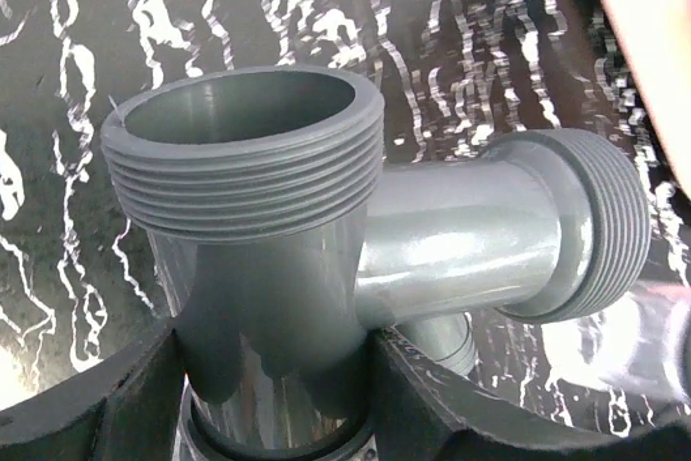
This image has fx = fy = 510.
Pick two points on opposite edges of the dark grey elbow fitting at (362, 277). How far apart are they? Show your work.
Physical size ~ 12.3 cm
Endpoints: (176, 324), (645, 208)
Size in pixels = sqrt((645 - 176)**2 + (324 - 208)**2) = 483 px
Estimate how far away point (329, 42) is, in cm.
37.7
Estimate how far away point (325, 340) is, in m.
0.112
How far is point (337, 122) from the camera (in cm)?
8.9
